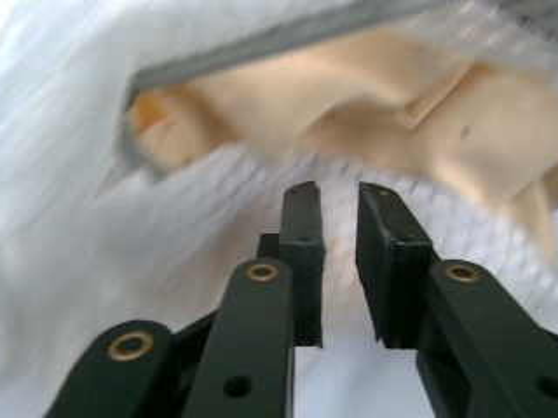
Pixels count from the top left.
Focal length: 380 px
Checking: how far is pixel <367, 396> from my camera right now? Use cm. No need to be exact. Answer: 17 cm
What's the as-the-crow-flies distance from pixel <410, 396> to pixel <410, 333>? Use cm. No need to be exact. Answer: 12 cm
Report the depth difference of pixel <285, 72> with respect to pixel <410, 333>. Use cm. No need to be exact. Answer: 2 cm
